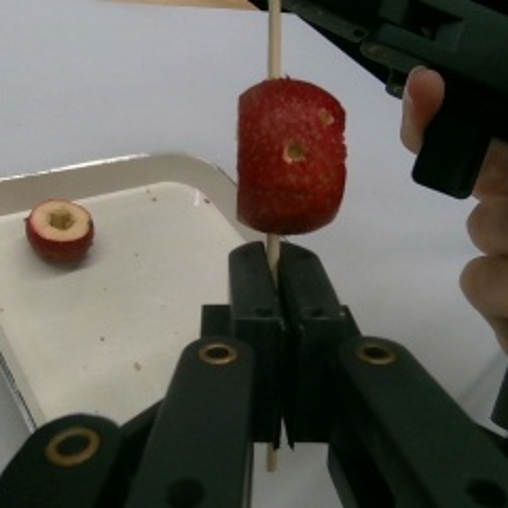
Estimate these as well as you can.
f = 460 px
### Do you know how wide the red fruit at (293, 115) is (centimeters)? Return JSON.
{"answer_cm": 2.1}

